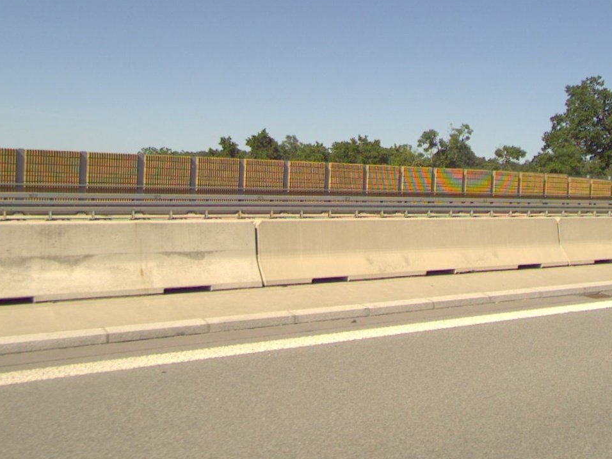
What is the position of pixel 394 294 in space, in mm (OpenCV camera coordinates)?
(1066, 748, 7797)

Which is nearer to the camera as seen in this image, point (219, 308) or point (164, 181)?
point (219, 308)

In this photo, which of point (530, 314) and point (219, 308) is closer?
point (219, 308)

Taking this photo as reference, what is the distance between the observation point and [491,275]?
9.25 meters

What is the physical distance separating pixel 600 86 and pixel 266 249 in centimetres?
5659

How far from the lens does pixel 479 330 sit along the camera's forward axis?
6548 mm

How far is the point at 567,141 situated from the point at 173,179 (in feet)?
130

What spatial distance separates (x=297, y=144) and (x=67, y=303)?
52.7 m

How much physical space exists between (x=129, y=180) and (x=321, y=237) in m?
14.7

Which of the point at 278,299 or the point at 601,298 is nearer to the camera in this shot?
the point at 278,299

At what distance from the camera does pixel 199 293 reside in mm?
7026

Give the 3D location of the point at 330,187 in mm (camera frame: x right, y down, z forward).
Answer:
(981, -1685, 26481)

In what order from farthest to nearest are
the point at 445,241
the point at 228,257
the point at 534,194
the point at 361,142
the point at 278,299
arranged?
the point at 361,142 > the point at 534,194 > the point at 445,241 > the point at 228,257 > the point at 278,299

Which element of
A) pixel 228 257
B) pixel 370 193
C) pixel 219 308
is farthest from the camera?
pixel 370 193

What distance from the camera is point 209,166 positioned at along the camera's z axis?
23.4 m

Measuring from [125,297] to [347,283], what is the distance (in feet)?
9.34

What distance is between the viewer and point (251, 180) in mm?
24560

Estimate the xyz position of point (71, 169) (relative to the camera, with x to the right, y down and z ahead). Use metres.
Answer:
(-7.87, -1.94, 20.68)

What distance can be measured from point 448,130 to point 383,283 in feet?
145

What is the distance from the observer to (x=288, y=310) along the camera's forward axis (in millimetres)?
6867

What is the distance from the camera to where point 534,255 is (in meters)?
10.7

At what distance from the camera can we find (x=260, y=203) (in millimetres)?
23093

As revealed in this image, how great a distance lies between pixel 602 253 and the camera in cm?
1183
